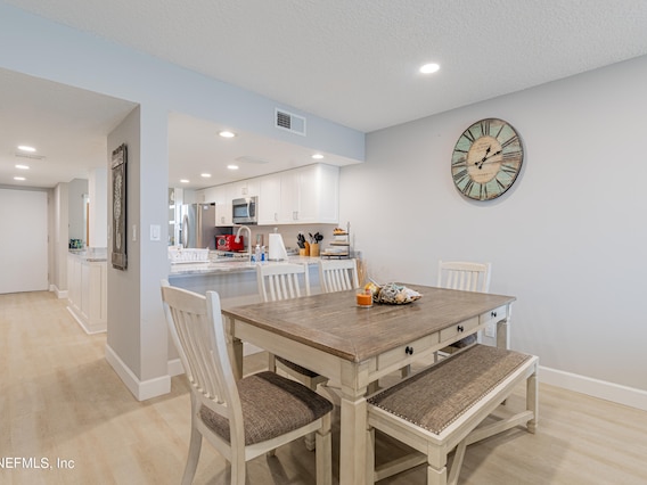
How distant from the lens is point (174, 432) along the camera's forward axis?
6.70ft

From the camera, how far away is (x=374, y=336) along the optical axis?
1442 millimetres

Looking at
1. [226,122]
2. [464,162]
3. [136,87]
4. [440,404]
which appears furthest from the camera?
[464,162]

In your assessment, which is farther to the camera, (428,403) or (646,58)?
(646,58)

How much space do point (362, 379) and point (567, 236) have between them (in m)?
2.39

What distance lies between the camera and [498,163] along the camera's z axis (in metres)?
3.11

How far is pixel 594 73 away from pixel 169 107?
10.5ft

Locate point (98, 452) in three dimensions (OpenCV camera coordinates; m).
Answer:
(-1.22, 1.14, 1.84)

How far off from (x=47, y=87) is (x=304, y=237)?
11.4ft

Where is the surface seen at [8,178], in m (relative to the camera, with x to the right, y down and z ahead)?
(-5.14, -1.05, 5.51)

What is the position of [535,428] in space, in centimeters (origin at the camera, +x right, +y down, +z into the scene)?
(127, 112, 211)

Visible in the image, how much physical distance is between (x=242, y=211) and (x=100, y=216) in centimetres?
193

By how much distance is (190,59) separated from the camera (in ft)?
8.04

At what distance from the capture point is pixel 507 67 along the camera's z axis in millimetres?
2604

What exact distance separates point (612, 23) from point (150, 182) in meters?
3.10

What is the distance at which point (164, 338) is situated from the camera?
255 cm

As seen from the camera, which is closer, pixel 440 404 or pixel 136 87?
pixel 440 404

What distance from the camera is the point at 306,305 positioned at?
2022 millimetres

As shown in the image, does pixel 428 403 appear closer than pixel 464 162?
Yes

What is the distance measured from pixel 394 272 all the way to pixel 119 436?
2.88m

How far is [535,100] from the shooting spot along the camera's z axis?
2.93 meters

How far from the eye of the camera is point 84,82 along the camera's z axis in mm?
2132

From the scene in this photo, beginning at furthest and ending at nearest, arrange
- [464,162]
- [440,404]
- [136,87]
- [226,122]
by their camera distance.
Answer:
[464,162] > [226,122] > [136,87] > [440,404]
